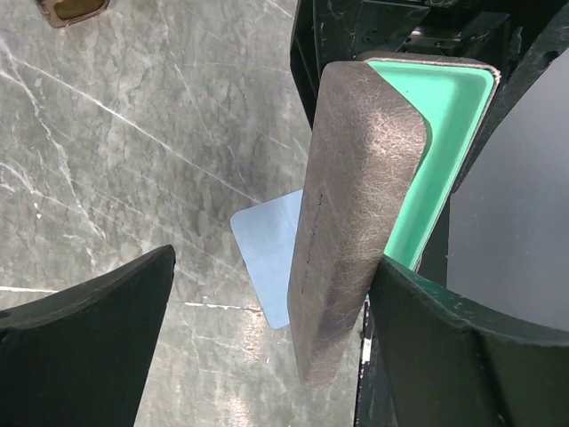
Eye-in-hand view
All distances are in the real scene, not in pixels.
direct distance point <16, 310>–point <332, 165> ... 10.3 centimeters
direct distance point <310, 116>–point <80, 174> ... 26.1 centimeters
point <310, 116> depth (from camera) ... 19.8 centimeters
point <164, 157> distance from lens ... 37.0 centimeters
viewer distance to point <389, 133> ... 9.7 centimeters
